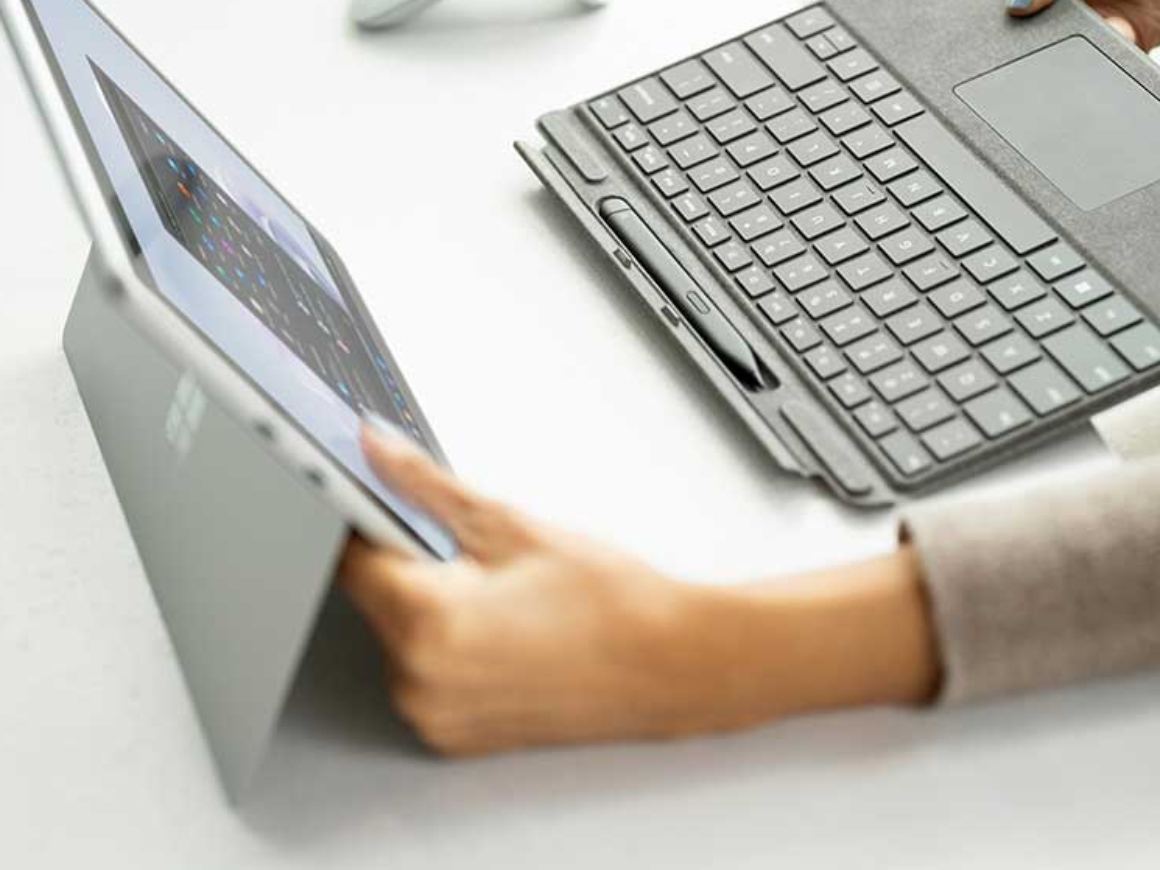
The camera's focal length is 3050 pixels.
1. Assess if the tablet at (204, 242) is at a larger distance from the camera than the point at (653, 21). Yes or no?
no
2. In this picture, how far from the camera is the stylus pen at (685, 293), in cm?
121.6 cm
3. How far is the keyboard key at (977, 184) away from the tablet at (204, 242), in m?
0.322 m
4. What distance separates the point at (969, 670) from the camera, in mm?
1048 mm
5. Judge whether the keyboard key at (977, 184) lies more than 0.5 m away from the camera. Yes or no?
yes
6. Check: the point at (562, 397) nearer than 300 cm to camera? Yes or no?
yes
